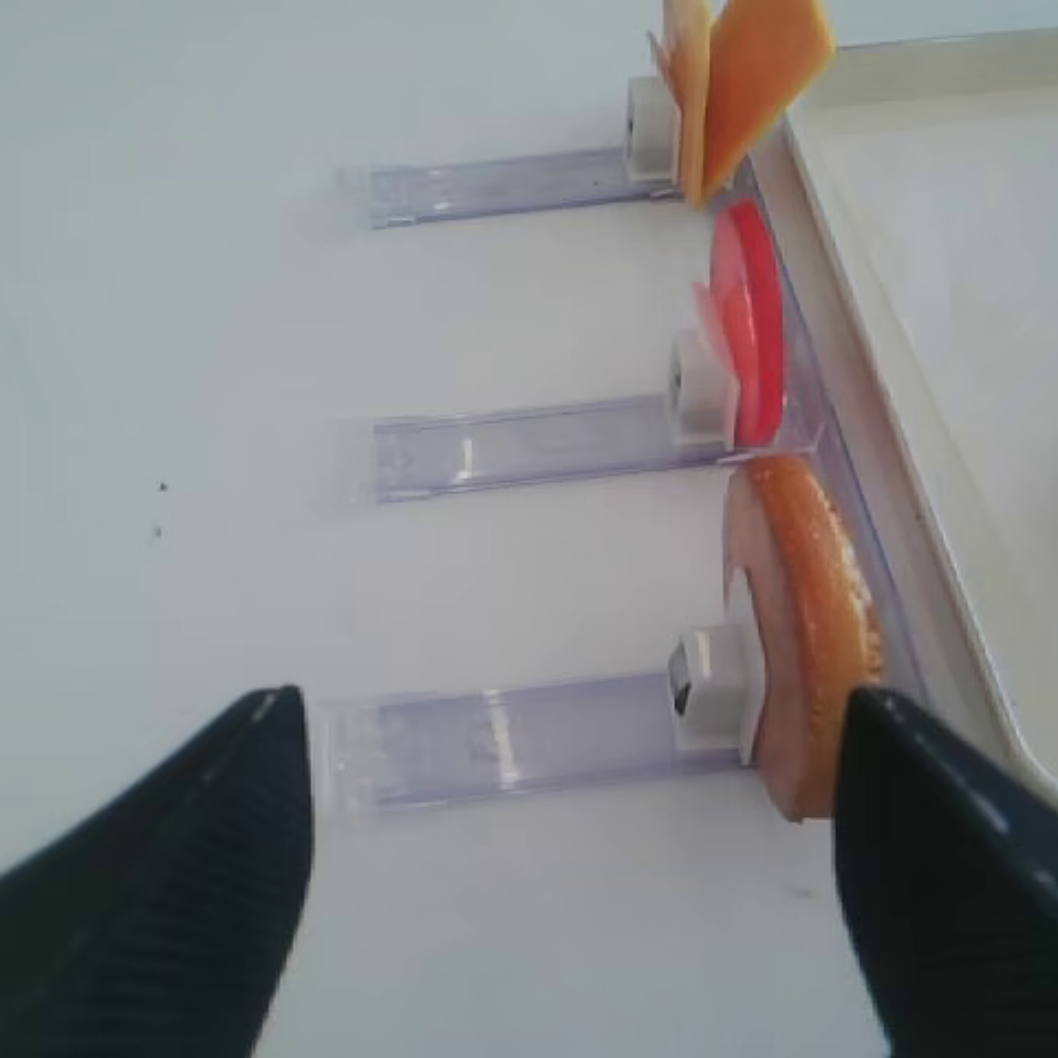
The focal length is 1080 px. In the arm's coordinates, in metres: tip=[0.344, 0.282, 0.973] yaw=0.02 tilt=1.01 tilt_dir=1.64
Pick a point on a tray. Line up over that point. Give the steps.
Tray: pixel (1039, 199)
Spot straight below the gripper: (625, 1048)
Offset right in the picture: about 0.190 m
Offset up in the picture: about 0.323 m
Picture right, in the arm's axes = (cos(yaw), sin(yaw)) = (cos(0.02), sin(0.02)) = (1.000, 0.020)
Picture up, in the arm's axes = (-sin(yaw), cos(yaw)) = (-0.020, 1.000)
Move = offset right * picture right + offset up * picture up = 0.190 * (1.000, 0.020) + 0.323 * (-0.020, 1.000) = (0.184, 0.327) m
New position = tip + move = (0.344, 0.282) + (0.184, 0.327) = (0.528, 0.609) m
Length of the move = sqrt(0.184^2 + 0.327^2) = 0.375 m
Lined up before moving (within 0.02 m)? 0.375 >= 0.02, so no
